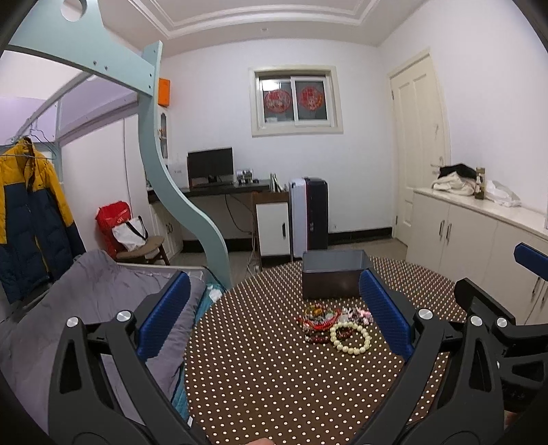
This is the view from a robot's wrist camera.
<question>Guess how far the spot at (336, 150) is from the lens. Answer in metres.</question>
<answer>2.228</answer>
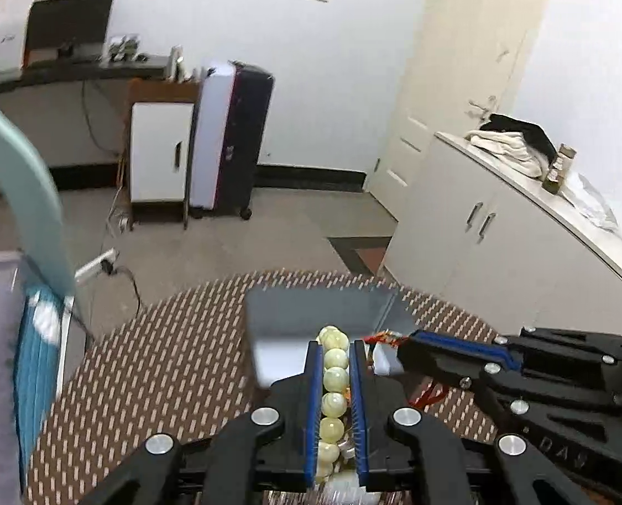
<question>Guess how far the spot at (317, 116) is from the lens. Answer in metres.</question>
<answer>2.144</answer>
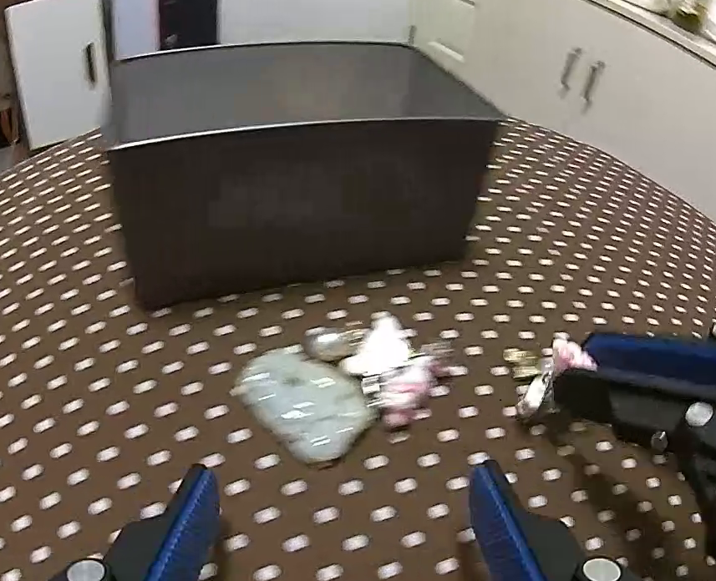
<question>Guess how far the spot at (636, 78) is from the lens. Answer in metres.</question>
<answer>0.851</answer>
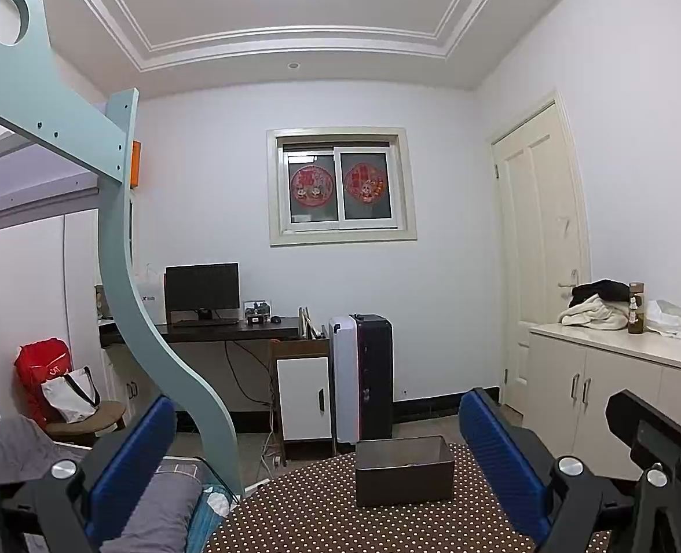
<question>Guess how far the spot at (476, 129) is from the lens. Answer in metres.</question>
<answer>2.566</answer>
